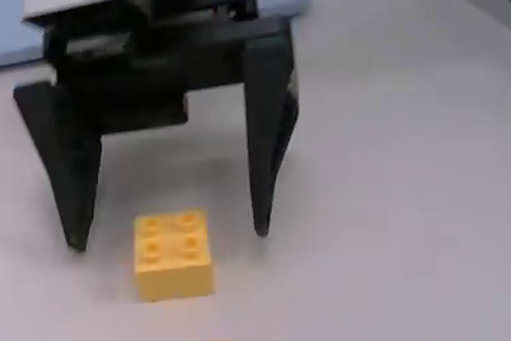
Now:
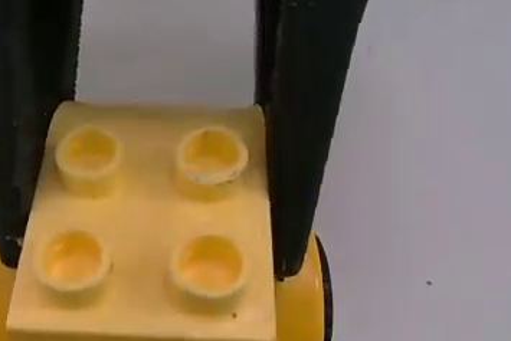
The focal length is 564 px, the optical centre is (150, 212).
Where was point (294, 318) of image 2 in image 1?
out of view
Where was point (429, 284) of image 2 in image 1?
out of view
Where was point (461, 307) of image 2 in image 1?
out of view
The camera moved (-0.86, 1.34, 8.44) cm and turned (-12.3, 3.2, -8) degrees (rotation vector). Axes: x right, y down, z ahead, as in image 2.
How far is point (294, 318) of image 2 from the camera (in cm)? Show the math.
In image 1: out of view, so can't triangulate
Estimated depth ≈ 9.2 cm
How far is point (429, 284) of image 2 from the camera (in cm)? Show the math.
In image 1: out of view, so can't triangulate
Estimated depth ≈ 12.7 cm
